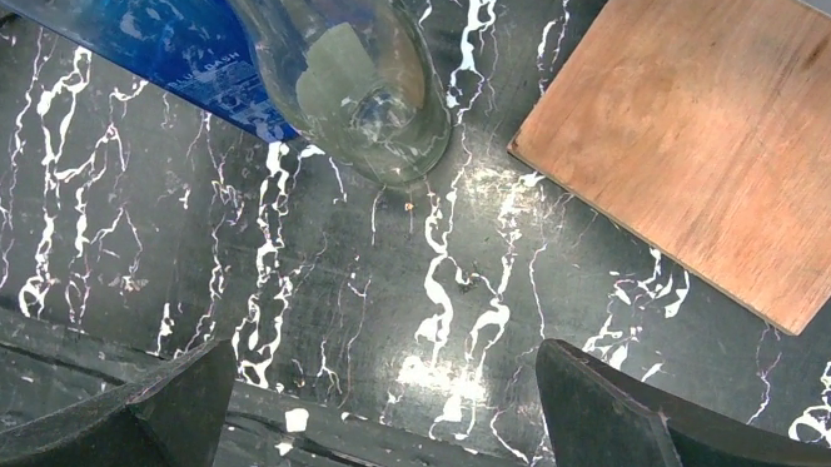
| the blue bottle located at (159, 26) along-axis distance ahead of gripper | 15.8 centimetres |
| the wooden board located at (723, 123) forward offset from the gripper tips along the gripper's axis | 21.4 centimetres |
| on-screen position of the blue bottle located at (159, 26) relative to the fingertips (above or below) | Above |
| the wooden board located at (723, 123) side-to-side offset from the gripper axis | Right: 21.7 centimetres |
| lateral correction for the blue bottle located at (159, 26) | Left |
